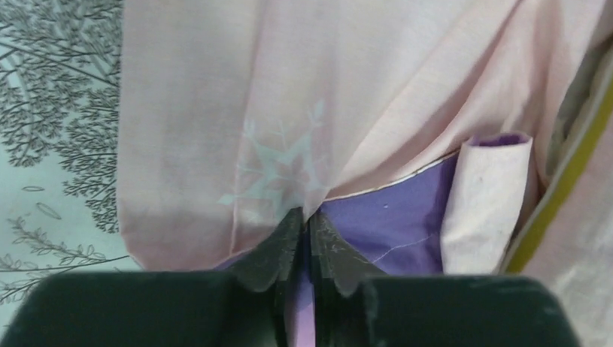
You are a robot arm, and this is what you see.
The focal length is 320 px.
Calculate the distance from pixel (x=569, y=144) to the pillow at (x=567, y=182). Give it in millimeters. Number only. 19
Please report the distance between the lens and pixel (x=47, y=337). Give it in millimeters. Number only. 30
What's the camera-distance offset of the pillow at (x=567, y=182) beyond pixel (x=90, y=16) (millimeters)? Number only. 41
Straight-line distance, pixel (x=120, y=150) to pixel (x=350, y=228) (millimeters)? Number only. 103
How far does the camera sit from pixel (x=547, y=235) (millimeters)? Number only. 152
